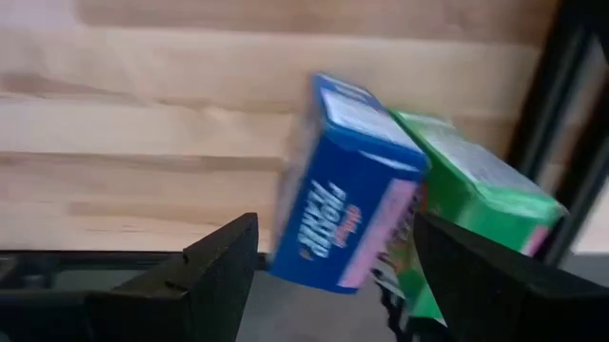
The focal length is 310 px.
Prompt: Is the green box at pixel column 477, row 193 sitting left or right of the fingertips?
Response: right

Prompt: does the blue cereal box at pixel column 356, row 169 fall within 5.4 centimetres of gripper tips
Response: Yep

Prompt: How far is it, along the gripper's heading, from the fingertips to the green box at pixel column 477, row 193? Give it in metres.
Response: 0.013

